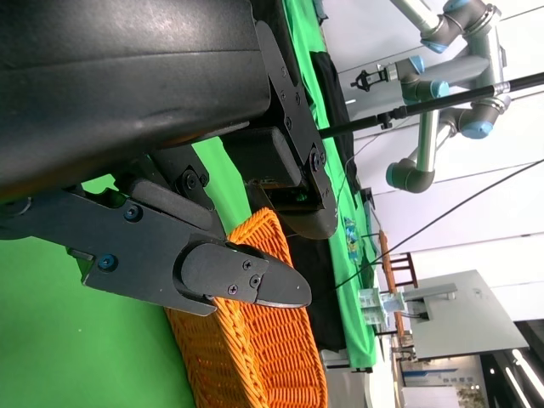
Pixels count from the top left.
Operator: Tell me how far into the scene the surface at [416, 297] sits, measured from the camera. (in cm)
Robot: Approximately 146.9 centimeters.
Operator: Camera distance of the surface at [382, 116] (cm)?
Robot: Its depth is about 73.0 centimeters.
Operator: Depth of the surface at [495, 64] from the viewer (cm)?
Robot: The depth is 137.8 centimeters.
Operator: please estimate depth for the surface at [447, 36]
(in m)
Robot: It's about 1.363 meters away.
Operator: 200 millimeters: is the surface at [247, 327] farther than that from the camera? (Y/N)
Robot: Y
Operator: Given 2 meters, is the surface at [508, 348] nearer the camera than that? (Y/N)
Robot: Y
